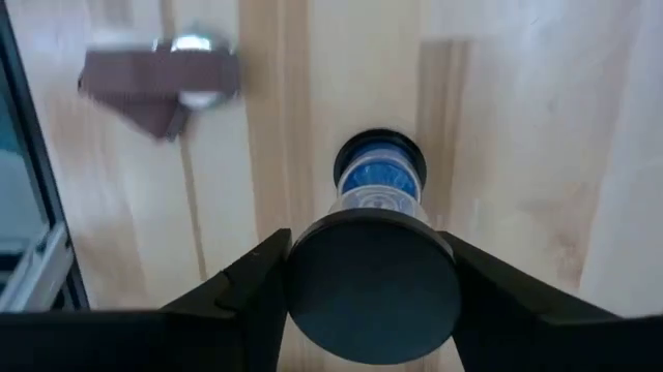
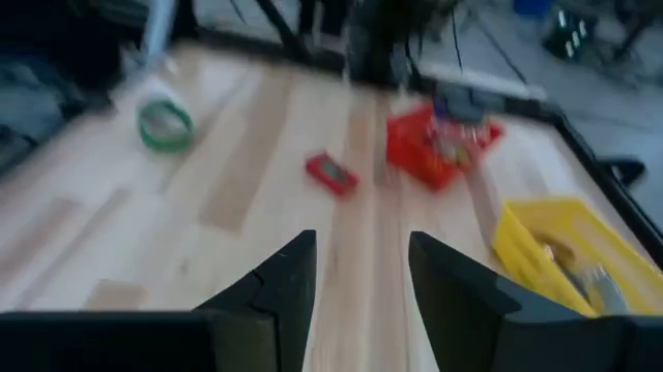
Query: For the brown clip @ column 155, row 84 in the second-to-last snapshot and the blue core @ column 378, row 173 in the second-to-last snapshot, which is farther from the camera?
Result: The brown clip.
